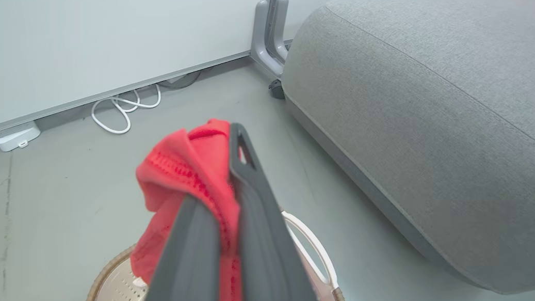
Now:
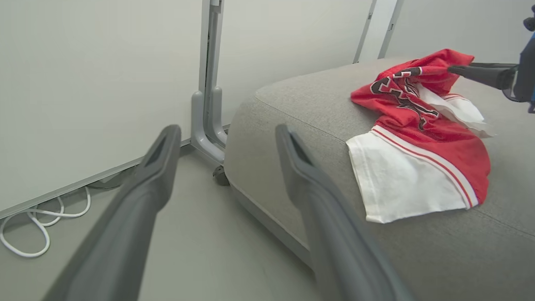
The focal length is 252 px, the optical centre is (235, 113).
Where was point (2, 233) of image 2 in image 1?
[93, 113]
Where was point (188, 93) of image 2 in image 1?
[253, 1]
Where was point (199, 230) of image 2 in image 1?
[252, 133]
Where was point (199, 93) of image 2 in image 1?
[264, 2]
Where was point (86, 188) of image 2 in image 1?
[157, 86]
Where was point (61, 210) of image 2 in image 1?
[137, 101]
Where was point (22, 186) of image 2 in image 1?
[107, 76]
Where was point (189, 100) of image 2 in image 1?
[253, 9]
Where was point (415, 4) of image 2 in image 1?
out of view
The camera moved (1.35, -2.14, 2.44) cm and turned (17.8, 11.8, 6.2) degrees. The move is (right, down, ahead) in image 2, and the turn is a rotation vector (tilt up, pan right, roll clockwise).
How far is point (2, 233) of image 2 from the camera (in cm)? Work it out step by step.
Match in image 1: (93, 113)
Lens distortion: too large to triangulate
Depth by eye ~ 54.7 cm
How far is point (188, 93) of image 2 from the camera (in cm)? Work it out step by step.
Match in image 1: (253, 1)
Lens distortion: small
With the camera's turn undone = (253, 1) rotated by (-17.8, -11.8, -6.2) degrees = (194, 87)
Disparity in x = 194 - 188 = 6 px, too small to triangulate
Depth by eye ~ 75.2 cm
